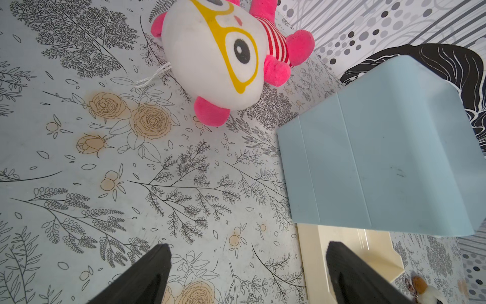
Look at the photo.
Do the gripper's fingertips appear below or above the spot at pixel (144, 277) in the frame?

Above.

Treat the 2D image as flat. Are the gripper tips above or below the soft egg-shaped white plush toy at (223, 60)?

Below.

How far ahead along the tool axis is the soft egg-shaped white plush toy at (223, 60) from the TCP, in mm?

123 millimetres.

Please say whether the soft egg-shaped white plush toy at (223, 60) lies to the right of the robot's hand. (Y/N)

N.

